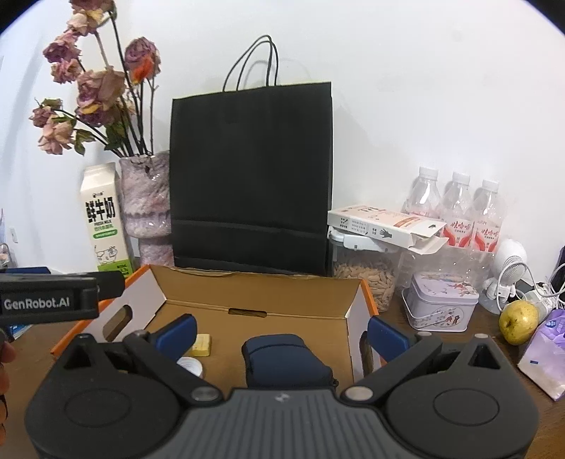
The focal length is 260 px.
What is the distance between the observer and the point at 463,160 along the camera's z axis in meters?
0.355

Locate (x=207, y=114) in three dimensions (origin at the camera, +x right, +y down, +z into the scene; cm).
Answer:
(-11.0, -20.2, 33.1)

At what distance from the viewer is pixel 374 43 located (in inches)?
12.43

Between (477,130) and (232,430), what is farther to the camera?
(477,130)

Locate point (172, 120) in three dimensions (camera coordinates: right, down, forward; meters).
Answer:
(-0.171, -0.207, 0.344)

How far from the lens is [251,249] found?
386 millimetres

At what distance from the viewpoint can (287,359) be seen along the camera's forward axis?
0.212m

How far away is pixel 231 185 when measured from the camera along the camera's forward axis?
14.15 inches

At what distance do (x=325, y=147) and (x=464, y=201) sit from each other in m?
0.265

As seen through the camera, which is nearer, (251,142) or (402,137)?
(251,142)

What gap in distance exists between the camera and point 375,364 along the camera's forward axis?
21.4 centimetres

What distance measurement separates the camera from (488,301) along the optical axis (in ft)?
1.217

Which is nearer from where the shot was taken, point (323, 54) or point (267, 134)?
point (267, 134)

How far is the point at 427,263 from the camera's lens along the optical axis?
1.256 ft

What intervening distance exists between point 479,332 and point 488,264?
0.123 m

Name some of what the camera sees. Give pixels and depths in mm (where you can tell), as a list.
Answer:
- tin (441, 304): 317 mm
- navy pouch (286, 360): 209 mm
- purple pack (547, 349)
- yellow block (201, 344)
- seed jar (367, 279)
- yellow-green fruit (519, 321)

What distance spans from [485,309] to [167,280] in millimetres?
555

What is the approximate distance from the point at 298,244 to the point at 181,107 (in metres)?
0.275
